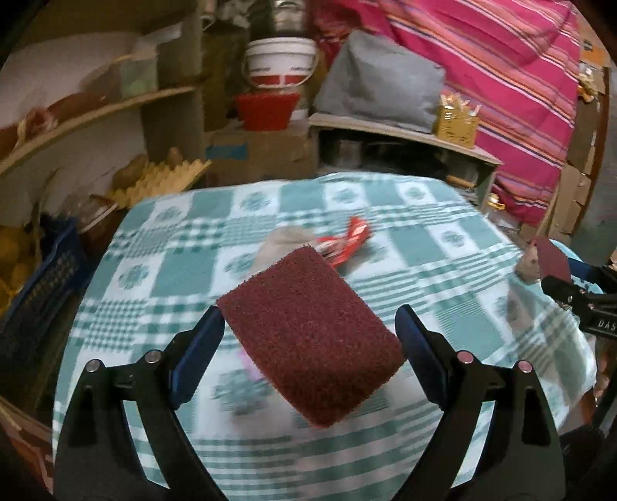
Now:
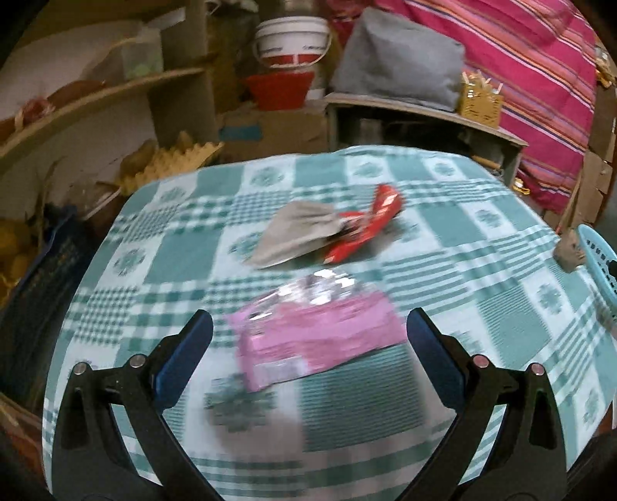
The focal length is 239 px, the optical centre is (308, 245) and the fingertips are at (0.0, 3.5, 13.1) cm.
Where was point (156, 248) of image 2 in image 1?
[159, 265]
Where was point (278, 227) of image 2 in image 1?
[268, 250]
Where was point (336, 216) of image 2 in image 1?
[316, 242]
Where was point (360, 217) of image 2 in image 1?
[336, 241]
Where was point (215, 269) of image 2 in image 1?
[214, 285]
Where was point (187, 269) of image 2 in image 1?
[189, 284]
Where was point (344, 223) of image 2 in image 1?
[322, 247]
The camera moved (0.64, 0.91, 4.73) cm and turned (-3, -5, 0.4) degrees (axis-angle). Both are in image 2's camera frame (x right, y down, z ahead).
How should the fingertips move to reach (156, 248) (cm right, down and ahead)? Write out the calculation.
Match in image 1: (159, 265)
Lens distortion: significant, but it mostly cancels in the depth
Corrected for the turn = (159, 265) rotated by (3, 5, -0.4) degrees = (187, 253)
Shift in x = 187 - 156 = 31 px
Pixels from centre = 187 - 308 = -121 px
Depth = (focal length * move right - pixels from centre * move ahead) / shift = (239 * 0.64 - (-121) * 4.73) / 31 = (152.96 - (-572.33)) / 31 = 725.29 / 31 = 23.4 cm
Right of the camera ~ -17.4 cm
Down from the camera ~ 0.4 cm
Offset = (right, down, depth) - fingertips = (-17.4, 0.4, 23.4) - (0.0, 3.5, 13.1) = (-17.4, -3.1, 10.3) cm
If I closed now, would that point be between the fingertips? no
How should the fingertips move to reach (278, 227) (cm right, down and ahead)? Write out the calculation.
Match in image 1: (268, 250)
Lens distortion: small
Corrected for the turn = (268, 250) rotated by (3, 5, -0.4) degrees = (289, 238)
Shift in x = 289 - 278 = 11 px
Pixels from centre = 289 - 308 = -19 px
Depth = (focal length * move right - pixels from centre * move ahead) / shift = (239 * 0.64 - (-19) * 4.73) / 11 = (152.96 - (-89.87)) / 11 = 242.83 / 11 = 22.1 cm
Right of the camera = (x - centre x) * depth / focal length = (278 - 308) * 22.1 / 239 = -2.8 cm
Down from the camera = (y - centre y) * depth / focal length = (227 - 245) * 22.1 / 239 = -1.7 cm
Offset = (right, down, depth) - fingertips = (-2.8, -1.7, 22.1) - (0.0, 3.5, 13.1) = (-2.8, -5.2, 9.0) cm
If I closed now, would that point be between the fingertips? no
